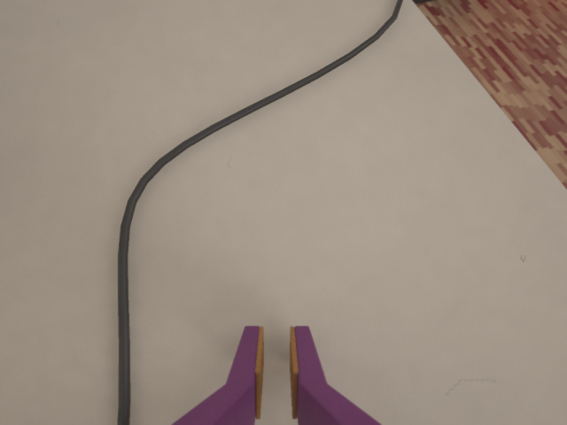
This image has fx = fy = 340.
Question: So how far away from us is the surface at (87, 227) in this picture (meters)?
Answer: 0.117 meters.

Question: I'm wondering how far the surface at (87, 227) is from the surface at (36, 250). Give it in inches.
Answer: Around 0.7 inches.

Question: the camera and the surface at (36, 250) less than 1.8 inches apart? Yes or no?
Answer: No.

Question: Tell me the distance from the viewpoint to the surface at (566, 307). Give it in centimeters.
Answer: Its depth is about 11.4 centimeters.

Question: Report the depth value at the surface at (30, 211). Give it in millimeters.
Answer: 119 millimeters, roughly.

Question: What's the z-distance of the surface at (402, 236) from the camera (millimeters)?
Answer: The camera is 122 millimeters from the surface at (402, 236).

